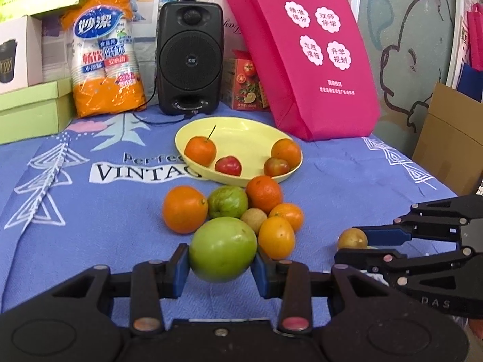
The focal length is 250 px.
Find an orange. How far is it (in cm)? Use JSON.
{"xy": [185, 209], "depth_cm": 21.3}
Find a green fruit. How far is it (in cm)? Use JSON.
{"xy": [224, 244], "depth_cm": 12.7}
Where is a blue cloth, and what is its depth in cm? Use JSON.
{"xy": [30, 213], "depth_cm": 20.8}
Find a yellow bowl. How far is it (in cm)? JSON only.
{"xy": [247, 140], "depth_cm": 41.0}
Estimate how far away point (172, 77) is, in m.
0.44
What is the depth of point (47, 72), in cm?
43.3
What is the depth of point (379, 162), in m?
0.40
